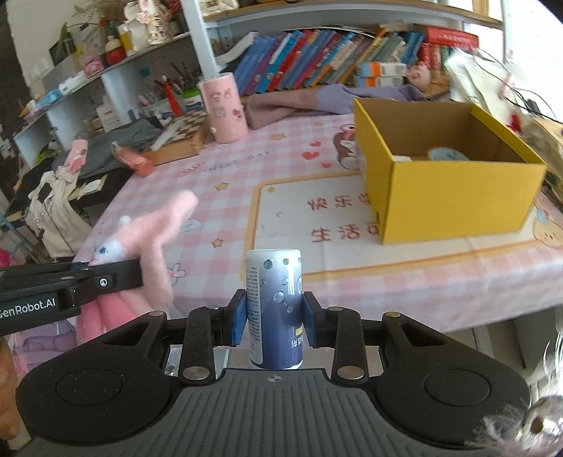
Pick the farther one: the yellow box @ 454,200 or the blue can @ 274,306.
the yellow box
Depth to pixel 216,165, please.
53.2cm
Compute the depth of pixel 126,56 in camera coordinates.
62.9cm
